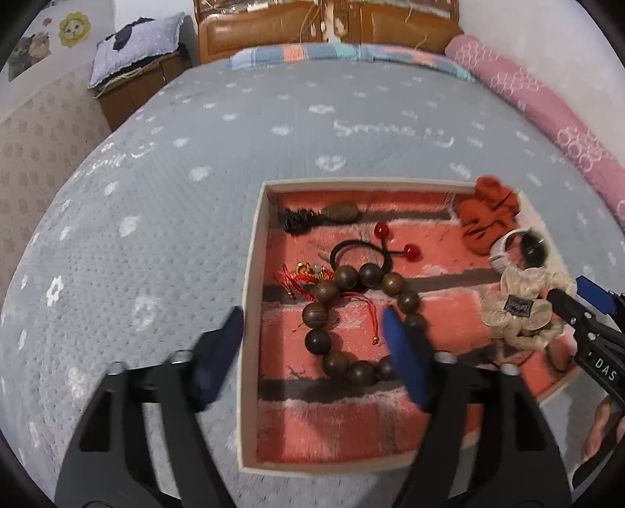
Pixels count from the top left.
Prompt: Relative to the camera, is point (439,82) nearer than point (294,308)? Return a boolean.
Response: false

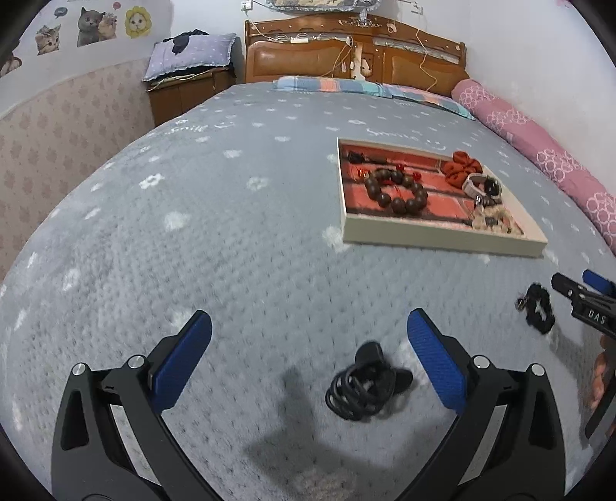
Prompt: Relative to the camera, is point (328,86) nearer than point (135,223)? Return a boolean.
Response: false

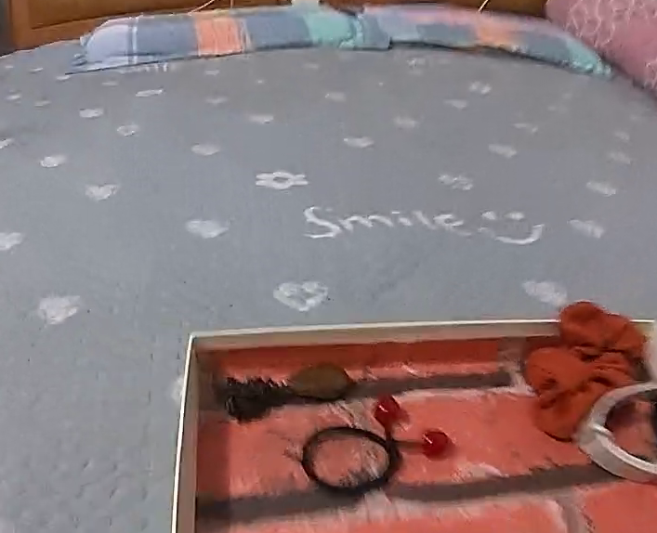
Prompt: Relative to the camera, is point (655,427) nearer than point (276,204)? Return a boolean.
Response: true

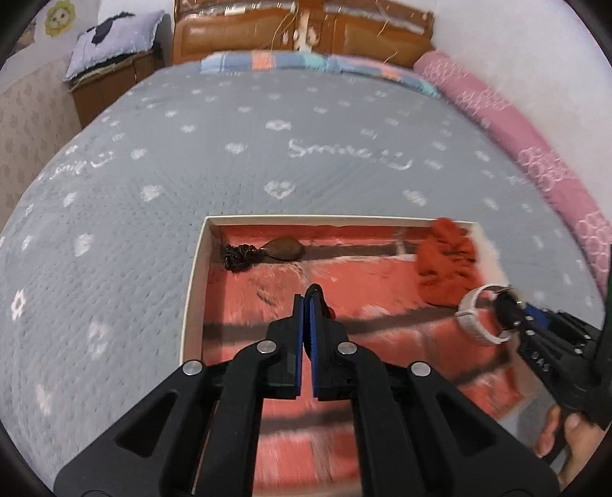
Prompt: Relative to the camera, is point (187,355) nearer than point (418,101)? Return a boolean.
Response: true

